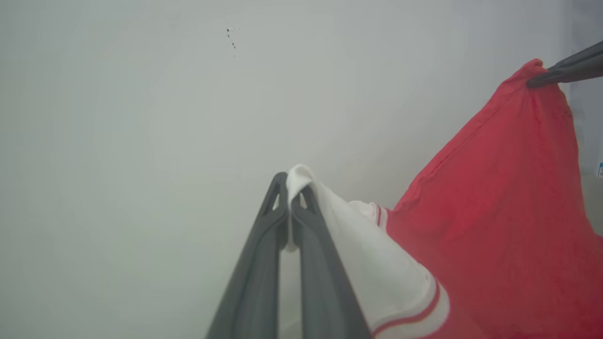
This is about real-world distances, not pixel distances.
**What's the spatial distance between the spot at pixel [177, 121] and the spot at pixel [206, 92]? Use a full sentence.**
The spot at pixel [206, 92] lies at a distance from the spot at pixel [177, 121] of about 7.7 centimetres.

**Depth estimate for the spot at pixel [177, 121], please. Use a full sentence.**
From the lens, the spot at pixel [177, 121] is about 43.0 centimetres away.

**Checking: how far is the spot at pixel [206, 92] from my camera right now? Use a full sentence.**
Measured from the camera, the spot at pixel [206, 92] is 43.1 centimetres away.

